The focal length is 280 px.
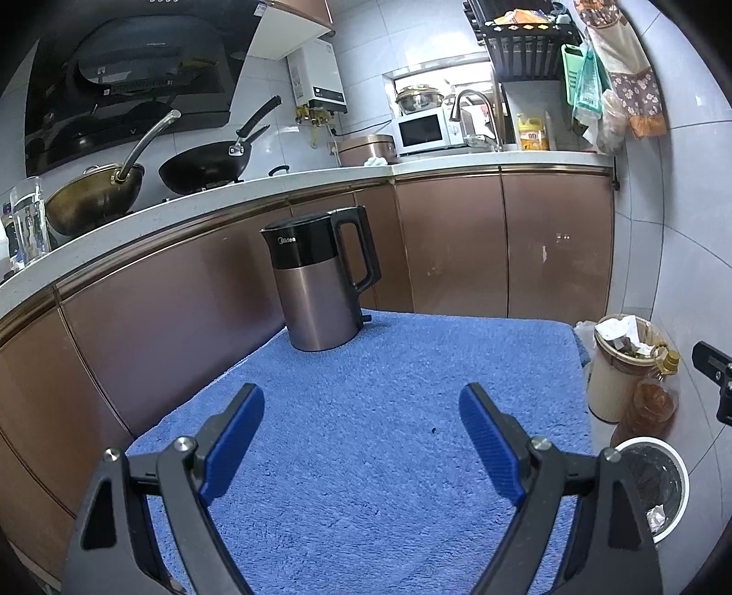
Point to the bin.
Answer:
(659,485)

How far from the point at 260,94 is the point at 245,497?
1601 millimetres

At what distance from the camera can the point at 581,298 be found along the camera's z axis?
864mm

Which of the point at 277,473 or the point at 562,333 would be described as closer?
the point at 277,473

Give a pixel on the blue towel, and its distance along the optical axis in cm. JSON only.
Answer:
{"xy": [389, 439], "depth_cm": 29.7}

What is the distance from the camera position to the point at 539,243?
88.1 cm

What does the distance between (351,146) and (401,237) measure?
2.087ft

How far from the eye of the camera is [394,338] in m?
0.50

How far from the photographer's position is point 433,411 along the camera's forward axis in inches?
12.72

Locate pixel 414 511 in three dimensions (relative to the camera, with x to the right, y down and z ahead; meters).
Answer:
(0.048, 0.187, 0.206)

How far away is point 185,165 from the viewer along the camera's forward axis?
0.59 metres

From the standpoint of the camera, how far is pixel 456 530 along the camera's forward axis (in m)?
0.18

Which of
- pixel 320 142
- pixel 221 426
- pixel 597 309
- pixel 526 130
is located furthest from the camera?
pixel 320 142

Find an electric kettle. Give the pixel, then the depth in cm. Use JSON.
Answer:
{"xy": [320, 279], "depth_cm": 47.9}

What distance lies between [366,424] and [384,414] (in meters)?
0.03

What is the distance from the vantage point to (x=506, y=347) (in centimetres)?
40.1

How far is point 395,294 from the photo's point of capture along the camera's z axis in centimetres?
114.9

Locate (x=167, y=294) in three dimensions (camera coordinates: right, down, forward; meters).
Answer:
(-0.348, -0.025, 0.415)

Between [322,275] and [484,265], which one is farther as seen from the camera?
[484,265]

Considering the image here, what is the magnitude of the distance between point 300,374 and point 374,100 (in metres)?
1.71
